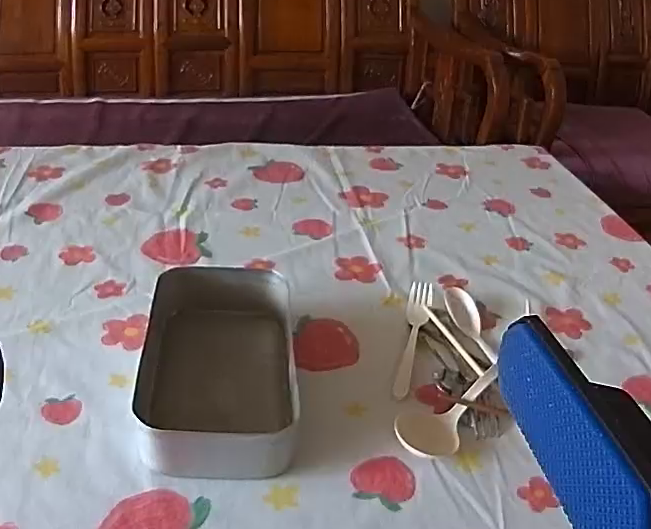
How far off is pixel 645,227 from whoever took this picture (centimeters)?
122.7 cm.
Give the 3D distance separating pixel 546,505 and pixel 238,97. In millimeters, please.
1318 mm.
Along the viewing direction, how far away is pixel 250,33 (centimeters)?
148.8 cm.
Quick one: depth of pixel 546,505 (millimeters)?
434 mm.
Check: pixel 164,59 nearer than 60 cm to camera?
No.
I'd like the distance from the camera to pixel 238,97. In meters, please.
1.528 m.
